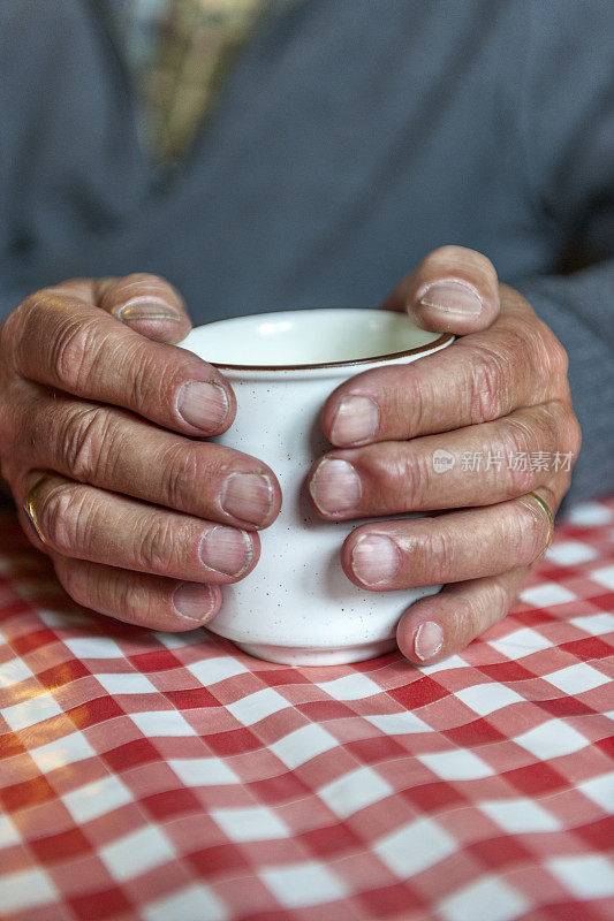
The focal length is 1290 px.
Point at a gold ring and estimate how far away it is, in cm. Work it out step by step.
Pixel: (548, 517)
Edges: (536, 493), (543, 555)
Span in pixels = √((543 - 536)² + (555 - 493)²) = 62 px
Actual span ≈ 2.0 cm
Distance from the camera = focal length · actual span / span in pixels = 1290 · 2.0 / 62 = 41.6 cm
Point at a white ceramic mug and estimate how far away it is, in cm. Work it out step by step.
Pixel: (292, 442)
Edges: (302, 311), (305, 663)
Span in pixels = √((305 - 302)² + (663 - 311)²) = 352 px
Actual span ≈ 10.0 cm
Distance from the camera = focal length · actual span / span in pixels = 1290 · 10.0 / 352 = 36.6 cm
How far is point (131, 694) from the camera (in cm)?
37.5
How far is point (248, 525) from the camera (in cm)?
35.8
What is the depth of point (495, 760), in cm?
33.9
